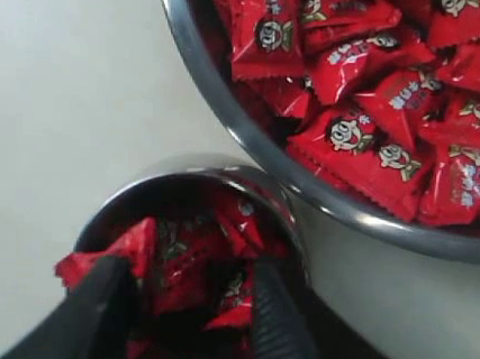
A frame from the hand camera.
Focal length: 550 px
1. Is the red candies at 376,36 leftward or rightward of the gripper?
right
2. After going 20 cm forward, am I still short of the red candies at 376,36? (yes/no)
no
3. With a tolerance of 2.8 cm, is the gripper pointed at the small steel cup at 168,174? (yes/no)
yes
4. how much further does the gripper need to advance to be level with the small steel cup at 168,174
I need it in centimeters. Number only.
3.5
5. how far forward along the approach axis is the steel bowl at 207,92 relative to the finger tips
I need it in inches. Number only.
3.2
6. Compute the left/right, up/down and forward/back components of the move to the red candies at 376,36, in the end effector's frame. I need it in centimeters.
right 6.6, up 4.0, forward 9.7
